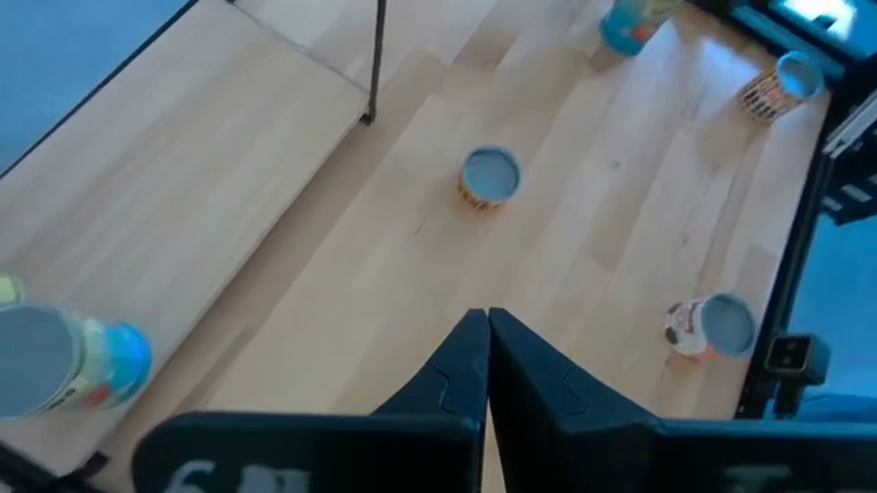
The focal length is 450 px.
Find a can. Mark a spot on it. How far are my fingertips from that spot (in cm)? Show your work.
Where the fingertips would meet: at (483, 328), depth ≈ 11.0 cm
Can: at (74, 360), depth ≈ 25.7 cm
Ahead = object depth − fingertip depth = 25.7 − 11.0 = 14.7 cm
Right of the fingertips ≈ -22.6 cm
Down from the fingertips ≈ 4.6 cm
Distance = √(ahead² + right² + down²) = √(14.7² + (-22.6)² + 4.6²) = 27.3 cm
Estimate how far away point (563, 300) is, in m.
0.47
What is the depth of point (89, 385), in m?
0.28
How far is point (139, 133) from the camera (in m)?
0.39
